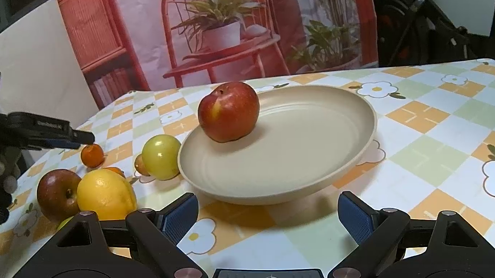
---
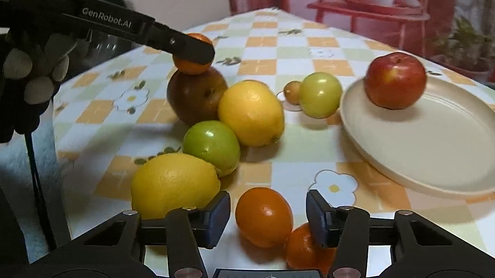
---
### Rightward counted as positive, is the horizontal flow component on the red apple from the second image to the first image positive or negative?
negative

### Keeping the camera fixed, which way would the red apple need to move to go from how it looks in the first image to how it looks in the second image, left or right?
right

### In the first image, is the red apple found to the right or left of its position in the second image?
left

